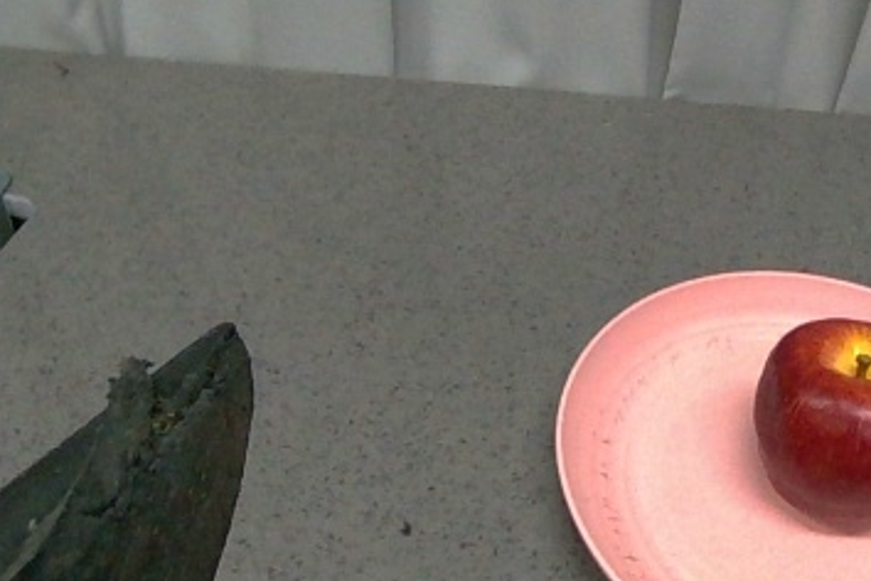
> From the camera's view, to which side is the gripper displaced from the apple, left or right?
Left
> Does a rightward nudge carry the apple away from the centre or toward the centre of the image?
Away from the centre
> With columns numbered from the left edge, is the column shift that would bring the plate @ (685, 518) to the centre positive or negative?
Negative
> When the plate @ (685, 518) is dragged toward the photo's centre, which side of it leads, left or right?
Left
